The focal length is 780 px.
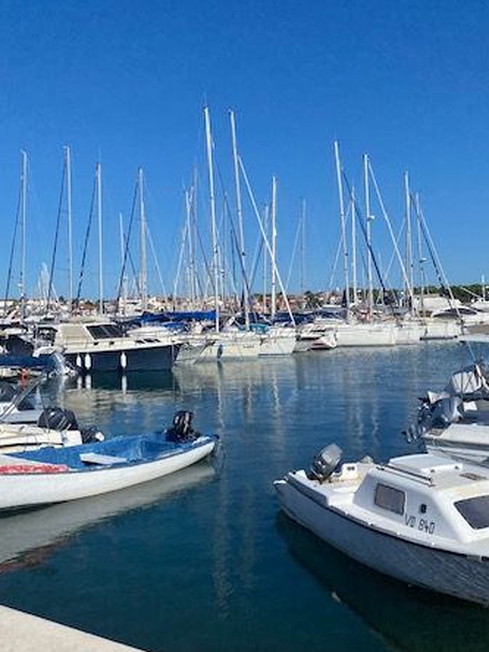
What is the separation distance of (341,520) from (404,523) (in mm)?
1623

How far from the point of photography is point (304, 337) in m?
69.7

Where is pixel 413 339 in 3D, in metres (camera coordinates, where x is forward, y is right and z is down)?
(75.99, 16.63, 1.40)

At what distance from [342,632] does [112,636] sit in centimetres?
341

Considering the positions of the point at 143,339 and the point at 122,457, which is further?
the point at 143,339

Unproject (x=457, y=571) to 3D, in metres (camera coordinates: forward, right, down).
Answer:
(11.80, 3.24, 3.74)

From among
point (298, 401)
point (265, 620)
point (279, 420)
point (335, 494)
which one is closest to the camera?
point (265, 620)

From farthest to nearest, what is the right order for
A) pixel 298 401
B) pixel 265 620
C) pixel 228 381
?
pixel 228 381 → pixel 298 401 → pixel 265 620

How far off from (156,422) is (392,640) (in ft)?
75.2

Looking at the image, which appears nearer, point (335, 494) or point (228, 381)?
point (335, 494)

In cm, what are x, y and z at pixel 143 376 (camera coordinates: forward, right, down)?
(5545, -719, 361)

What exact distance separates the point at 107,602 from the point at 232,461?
11498 millimetres

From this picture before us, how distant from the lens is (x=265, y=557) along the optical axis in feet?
49.8

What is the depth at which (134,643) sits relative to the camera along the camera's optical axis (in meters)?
11.3

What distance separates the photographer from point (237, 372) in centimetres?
5487

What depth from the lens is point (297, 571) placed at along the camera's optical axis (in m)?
14.3

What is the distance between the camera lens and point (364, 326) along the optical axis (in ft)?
243

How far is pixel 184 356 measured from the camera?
6245 cm

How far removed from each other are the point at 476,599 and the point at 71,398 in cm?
3520

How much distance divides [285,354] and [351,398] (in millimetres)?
27068

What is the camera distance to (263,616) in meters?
12.3

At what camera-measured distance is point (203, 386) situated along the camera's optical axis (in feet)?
153

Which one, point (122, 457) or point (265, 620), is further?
point (122, 457)
